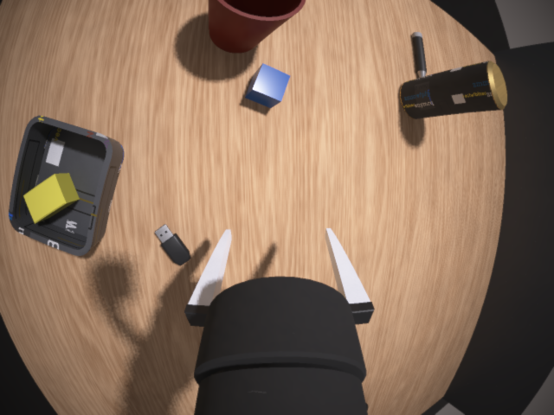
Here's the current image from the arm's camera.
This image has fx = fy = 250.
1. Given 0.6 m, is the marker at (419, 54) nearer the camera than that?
yes
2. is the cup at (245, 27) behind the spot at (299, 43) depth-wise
no
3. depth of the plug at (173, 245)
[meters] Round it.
0.20 m
